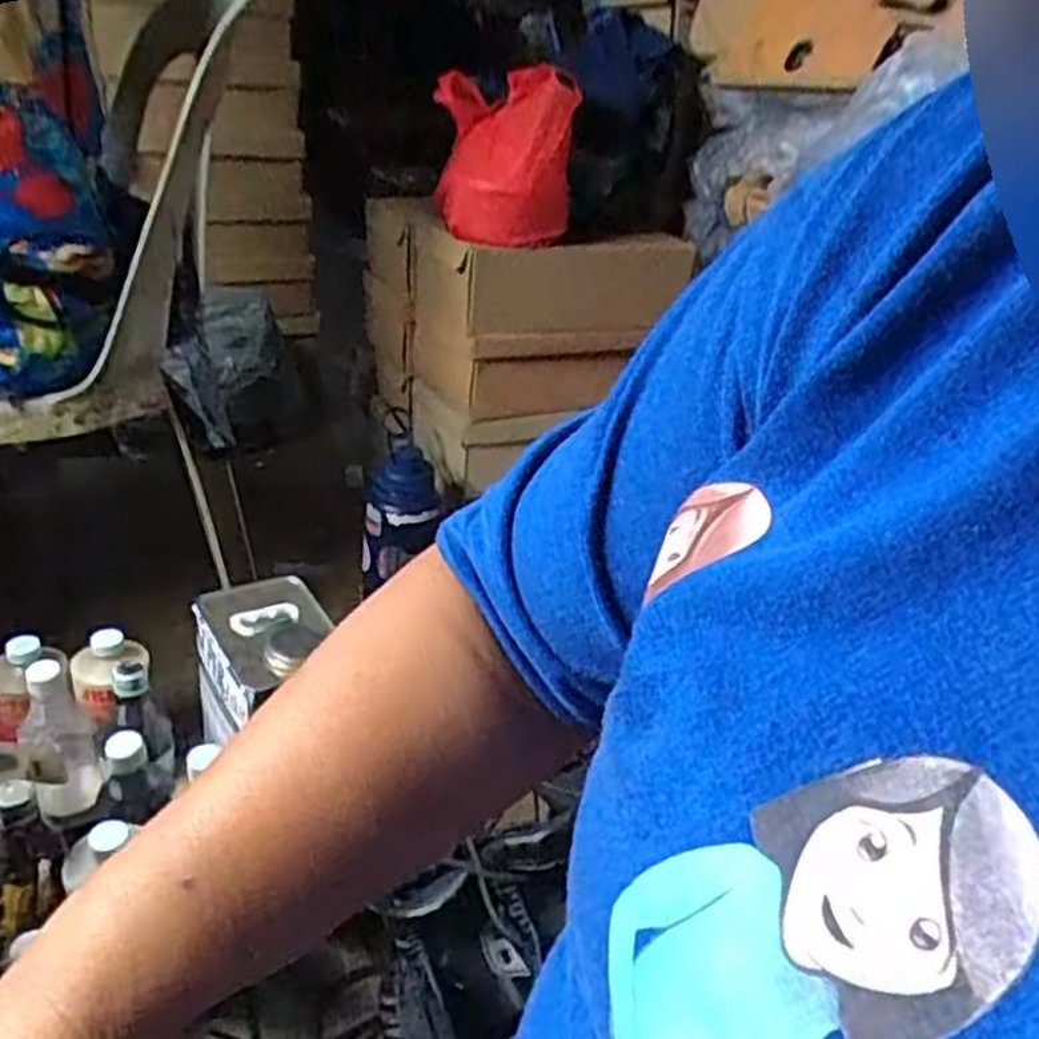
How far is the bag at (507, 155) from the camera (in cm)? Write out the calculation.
Edge pixels: (515, 69), (514, 248)
True size ~ 20.6 cm
Apparent size = sqrt((515 - 514)**2 + (248 - 69)**2) = 179 px
Focal length ~ 930 px
Distance = focal length * true size / apparent size = 930 * 20.6 / 179 = 107.0 cm
